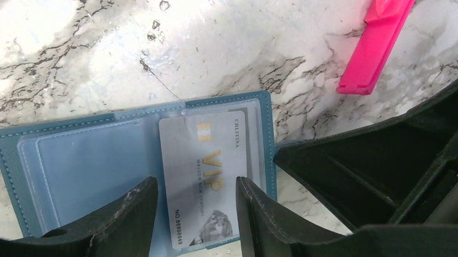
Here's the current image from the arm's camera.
Is a right pan the correct fix for the card holder located at (73, 161) being off-centre? Answer in JSON.
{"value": "no"}

Which would be the incorrect pick if the instruction was 'take the one on the right in this view', the pink plastic bar located at (377, 48) or the white card located at (203, 139)? Answer in JSON.
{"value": "the white card"}

After rotating the image a quarter turn to the right, would the pink plastic bar located at (377, 48) sit above or below the white card located at (203, 139)? Answer in JSON.
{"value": "below"}

If you covered the half of the photo that does show the part of the card holder located at (73, 161), which half would stay visible, left or right? Answer in JSON.
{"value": "right"}

